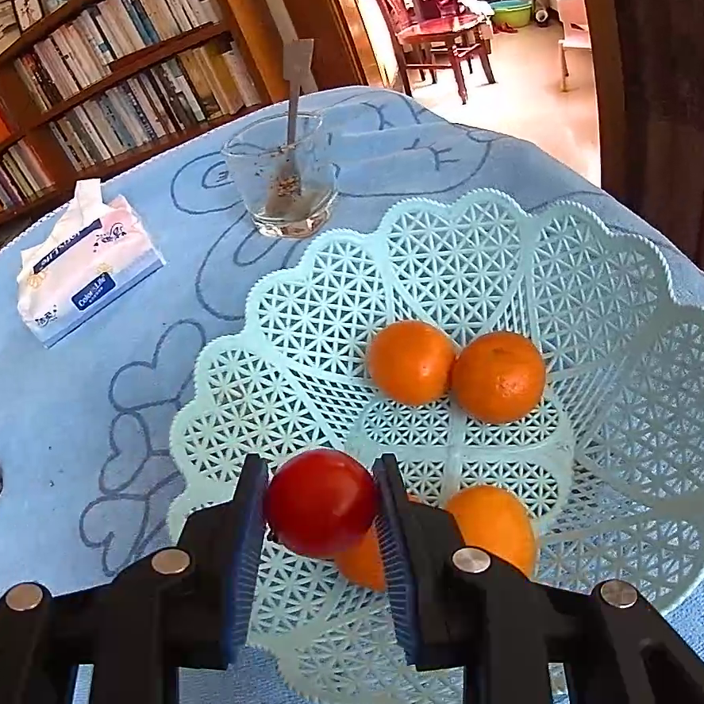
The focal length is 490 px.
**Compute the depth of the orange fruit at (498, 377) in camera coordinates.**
0.181 meters.

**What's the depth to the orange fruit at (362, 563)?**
0.159 meters.

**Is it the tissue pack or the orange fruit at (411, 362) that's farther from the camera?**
The tissue pack.

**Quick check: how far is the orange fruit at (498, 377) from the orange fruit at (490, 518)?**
0.058 meters.

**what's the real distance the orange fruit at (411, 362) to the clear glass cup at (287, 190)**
0.174 meters.

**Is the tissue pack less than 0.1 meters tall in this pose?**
Yes.

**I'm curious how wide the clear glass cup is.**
0.070 meters.

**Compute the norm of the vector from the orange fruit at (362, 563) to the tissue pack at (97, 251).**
0.314 meters.

